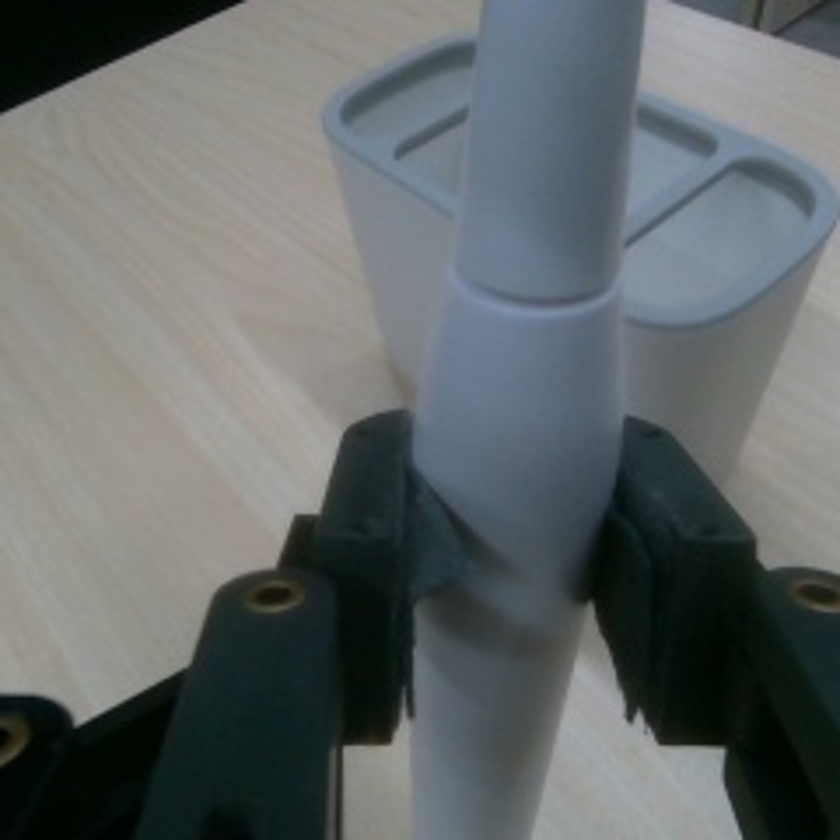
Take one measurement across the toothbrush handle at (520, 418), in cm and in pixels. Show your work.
Real size ≈ 2.3 cm
Edges: (414, 413), (620, 424)
Size in pixels = √((620 − 414)² + (424 − 413)²) = 206 px
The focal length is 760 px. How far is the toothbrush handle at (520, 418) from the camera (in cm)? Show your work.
Depth = focal length × real size / size in pixels = 760 × 2.3 / 206 = 8.5 cm
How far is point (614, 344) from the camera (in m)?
0.08
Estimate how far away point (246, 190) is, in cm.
41.0
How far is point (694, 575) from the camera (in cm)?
7.4
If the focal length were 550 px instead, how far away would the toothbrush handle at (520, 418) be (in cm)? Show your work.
Depth = focal length × real size / size in pixels = 550 × 2.3 / 206 = 6.1 cm
